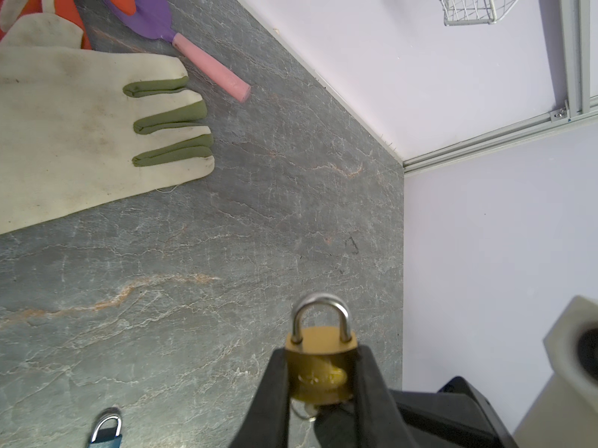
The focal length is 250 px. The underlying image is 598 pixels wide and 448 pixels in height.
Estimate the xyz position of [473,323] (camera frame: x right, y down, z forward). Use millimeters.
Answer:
(402, 213, 553)

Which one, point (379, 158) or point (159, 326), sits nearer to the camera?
point (159, 326)

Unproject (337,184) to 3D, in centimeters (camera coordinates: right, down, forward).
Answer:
(8.3, -7.7, 52.3)

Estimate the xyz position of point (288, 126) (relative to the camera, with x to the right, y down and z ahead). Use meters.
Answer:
(-0.016, -0.164, 0.450)

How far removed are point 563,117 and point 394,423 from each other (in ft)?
2.54

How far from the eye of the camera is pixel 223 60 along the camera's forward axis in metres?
0.38

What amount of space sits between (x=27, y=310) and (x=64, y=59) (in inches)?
8.00

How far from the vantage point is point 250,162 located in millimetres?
387

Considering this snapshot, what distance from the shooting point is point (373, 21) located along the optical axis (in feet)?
1.44

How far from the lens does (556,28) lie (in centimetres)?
39.7

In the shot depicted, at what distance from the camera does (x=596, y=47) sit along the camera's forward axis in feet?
1.32

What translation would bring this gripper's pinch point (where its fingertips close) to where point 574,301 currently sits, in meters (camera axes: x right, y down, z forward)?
(0.111, -0.019, 0.005)

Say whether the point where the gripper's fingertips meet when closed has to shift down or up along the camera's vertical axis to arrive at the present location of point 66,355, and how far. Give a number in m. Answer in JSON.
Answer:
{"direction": "down", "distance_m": 0.057}

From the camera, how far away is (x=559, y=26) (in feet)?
1.29

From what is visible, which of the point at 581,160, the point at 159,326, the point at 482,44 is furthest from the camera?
the point at 581,160

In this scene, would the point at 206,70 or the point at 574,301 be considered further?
the point at 206,70

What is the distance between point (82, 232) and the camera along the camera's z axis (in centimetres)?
25.3

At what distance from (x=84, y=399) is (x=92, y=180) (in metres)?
0.19

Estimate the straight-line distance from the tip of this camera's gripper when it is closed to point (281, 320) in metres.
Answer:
0.31

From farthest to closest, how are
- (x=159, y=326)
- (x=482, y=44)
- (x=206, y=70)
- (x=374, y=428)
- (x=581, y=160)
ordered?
(x=581, y=160), (x=482, y=44), (x=206, y=70), (x=159, y=326), (x=374, y=428)

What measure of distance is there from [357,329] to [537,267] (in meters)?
0.41

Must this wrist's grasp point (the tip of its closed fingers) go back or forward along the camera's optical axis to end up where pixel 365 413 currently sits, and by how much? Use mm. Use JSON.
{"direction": "back", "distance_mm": 32}

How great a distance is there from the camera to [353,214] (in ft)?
1.80

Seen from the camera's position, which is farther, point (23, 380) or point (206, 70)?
point (206, 70)

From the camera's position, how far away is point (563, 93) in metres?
0.50

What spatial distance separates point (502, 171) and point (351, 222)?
42.4 cm

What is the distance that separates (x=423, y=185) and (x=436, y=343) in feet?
1.32
